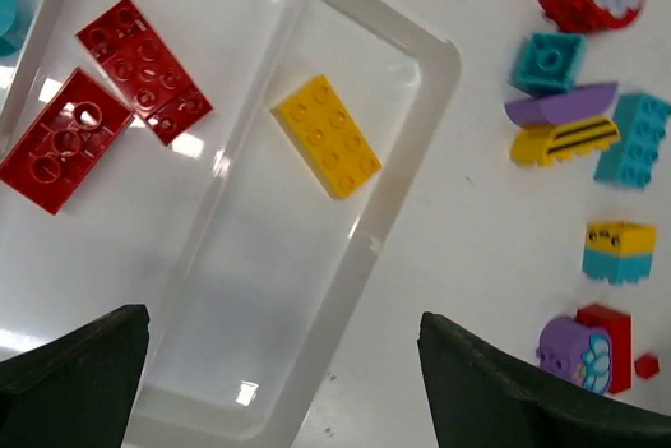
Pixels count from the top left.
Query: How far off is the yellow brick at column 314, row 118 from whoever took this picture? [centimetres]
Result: 27.2 centimetres
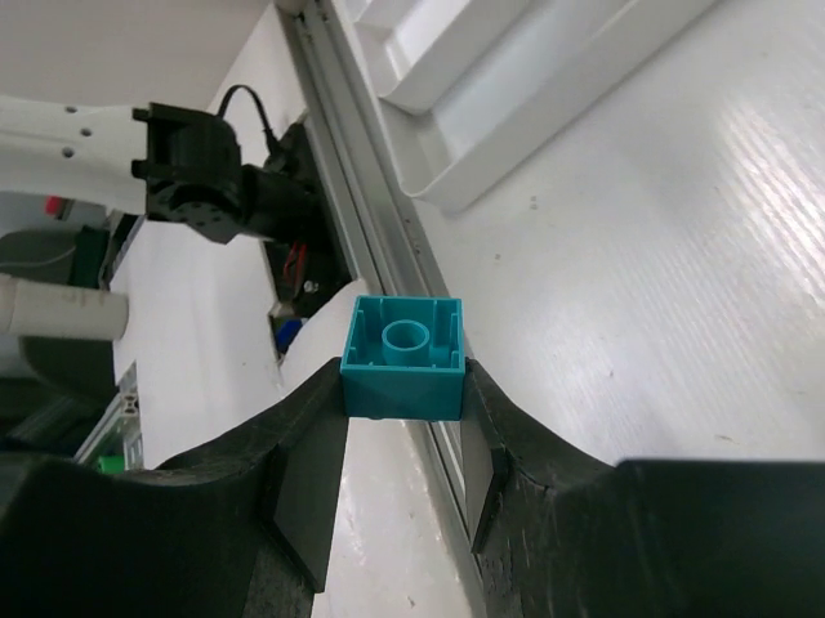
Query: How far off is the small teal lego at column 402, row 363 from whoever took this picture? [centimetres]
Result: 13.5 centimetres
